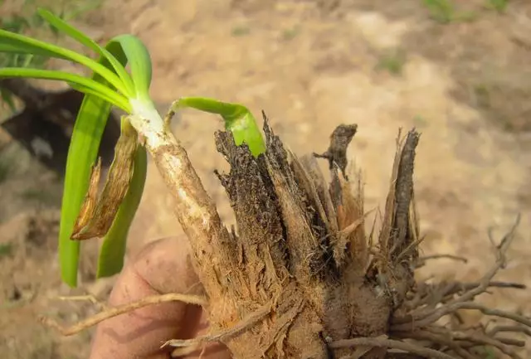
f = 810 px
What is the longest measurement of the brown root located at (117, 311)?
Around 0.036 meters, longest side.
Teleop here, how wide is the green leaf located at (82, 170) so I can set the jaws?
Around 0.006 meters across.
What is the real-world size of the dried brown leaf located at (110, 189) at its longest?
close to 0.027 meters
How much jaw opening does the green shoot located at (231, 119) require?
The green shoot located at (231, 119): about 0.006 meters.
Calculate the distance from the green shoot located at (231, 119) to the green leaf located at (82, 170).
0.037 meters
